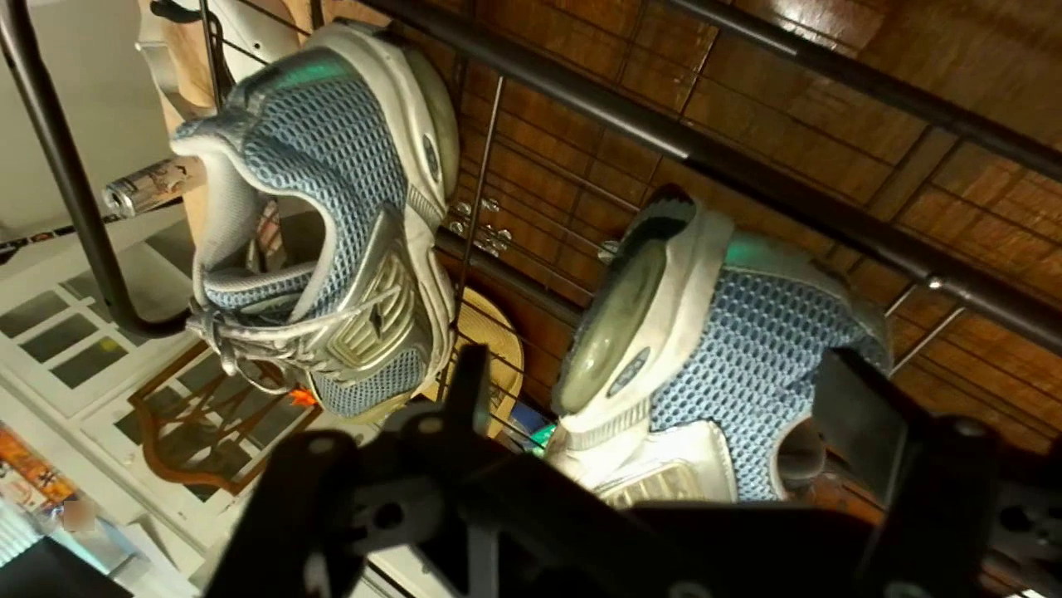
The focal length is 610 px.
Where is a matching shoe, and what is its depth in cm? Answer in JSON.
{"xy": [329, 134], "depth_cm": 24.6}
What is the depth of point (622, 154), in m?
0.622
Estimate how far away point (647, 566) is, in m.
0.073
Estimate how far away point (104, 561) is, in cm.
203.5
